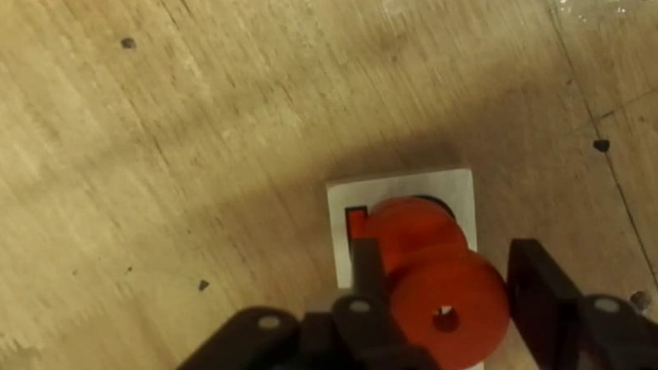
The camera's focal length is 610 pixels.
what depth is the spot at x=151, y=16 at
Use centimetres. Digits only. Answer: 21.1
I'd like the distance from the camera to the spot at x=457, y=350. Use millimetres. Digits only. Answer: 167
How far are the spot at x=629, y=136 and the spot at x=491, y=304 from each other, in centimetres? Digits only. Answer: 11.2
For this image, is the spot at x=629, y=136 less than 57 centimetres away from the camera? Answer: Yes.
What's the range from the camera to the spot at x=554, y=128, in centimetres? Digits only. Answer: 23.1
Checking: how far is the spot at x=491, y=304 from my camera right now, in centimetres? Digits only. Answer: 16.5
